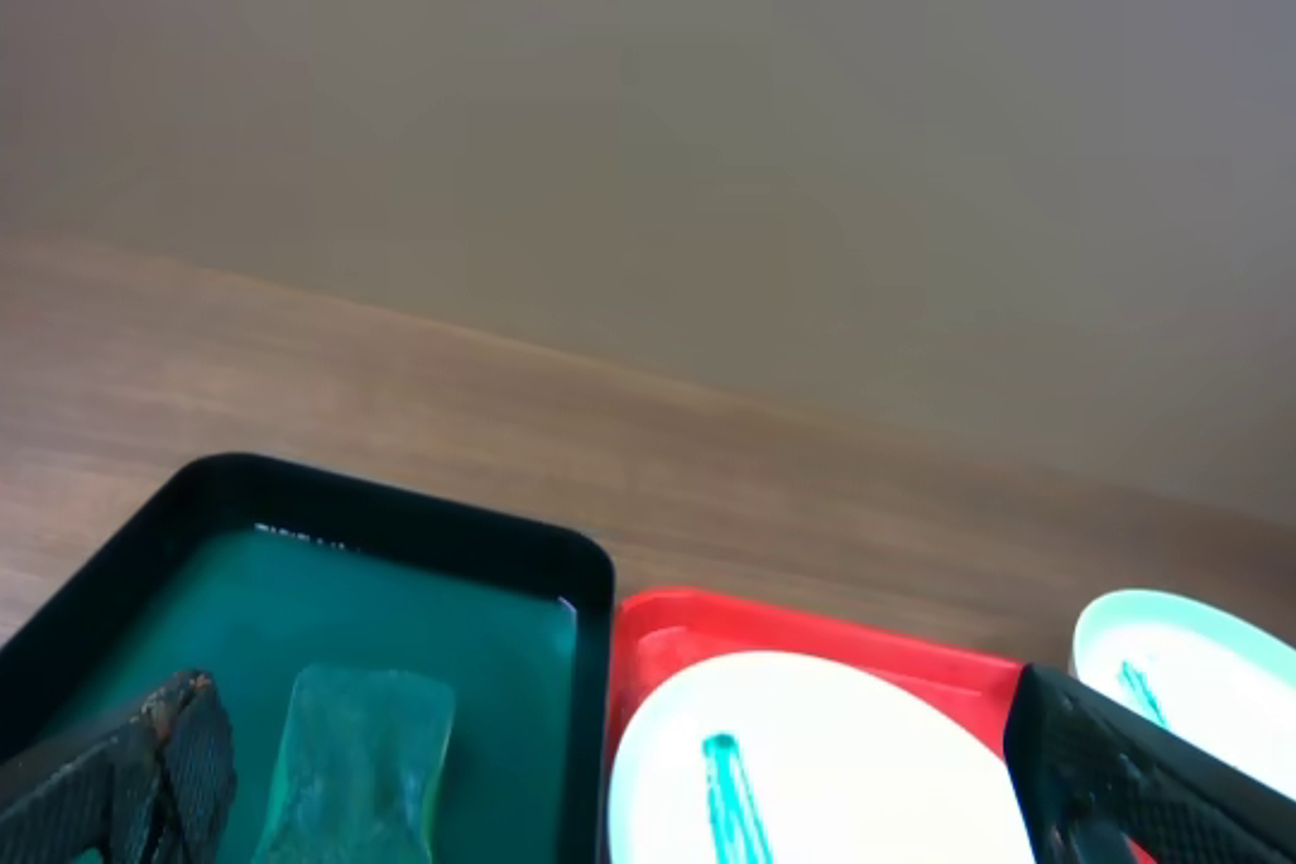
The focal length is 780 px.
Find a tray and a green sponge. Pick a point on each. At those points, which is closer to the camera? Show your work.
Tray: at (286, 565), depth ≈ 33.5 cm
Green sponge: at (370, 718), depth ≈ 25.1 cm
Depths: 25.1 < 33.5
Closer to the camera: green sponge
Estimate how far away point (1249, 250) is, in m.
0.582
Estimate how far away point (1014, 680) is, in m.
0.391
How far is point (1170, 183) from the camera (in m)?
0.554
